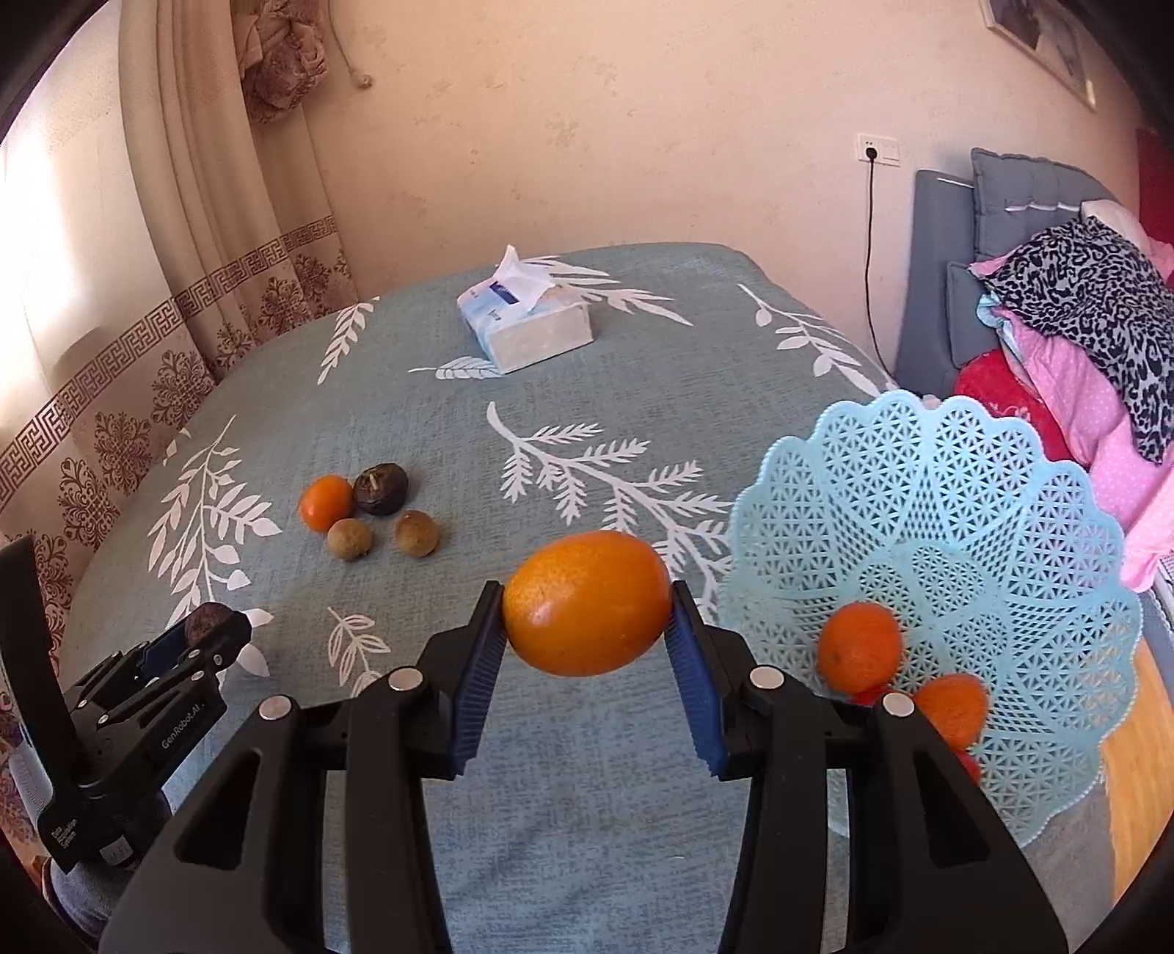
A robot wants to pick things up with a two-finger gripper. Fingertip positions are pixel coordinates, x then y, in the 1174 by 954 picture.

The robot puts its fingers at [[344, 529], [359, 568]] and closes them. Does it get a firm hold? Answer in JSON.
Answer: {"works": true}

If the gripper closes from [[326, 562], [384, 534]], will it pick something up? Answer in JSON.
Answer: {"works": true}

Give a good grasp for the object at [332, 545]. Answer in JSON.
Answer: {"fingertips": [[327, 560], [382, 531]]}

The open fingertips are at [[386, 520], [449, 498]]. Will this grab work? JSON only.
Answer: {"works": false, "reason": "misses"}

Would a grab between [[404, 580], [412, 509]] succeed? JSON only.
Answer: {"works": true}

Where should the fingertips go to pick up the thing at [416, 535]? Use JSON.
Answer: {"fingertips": [[387, 562], [452, 519]]}

